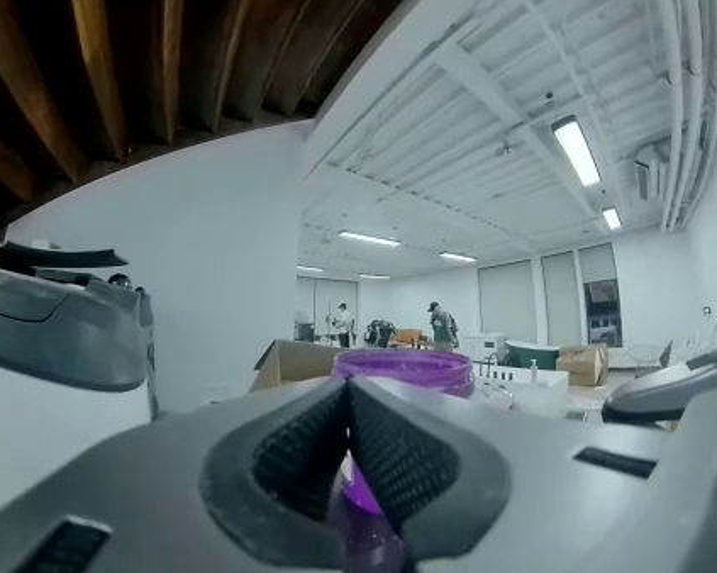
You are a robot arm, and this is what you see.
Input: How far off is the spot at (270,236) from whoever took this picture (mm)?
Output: It's about 1586 millimeters away.
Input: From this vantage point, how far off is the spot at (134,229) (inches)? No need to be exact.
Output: 41 inches, roughly.
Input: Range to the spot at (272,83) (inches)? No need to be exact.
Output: Around 48 inches.
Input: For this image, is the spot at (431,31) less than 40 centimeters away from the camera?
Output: no
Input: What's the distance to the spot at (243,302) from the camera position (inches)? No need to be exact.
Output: 58 inches or so.
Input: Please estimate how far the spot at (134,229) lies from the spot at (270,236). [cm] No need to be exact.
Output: They're about 81 centimeters apart.
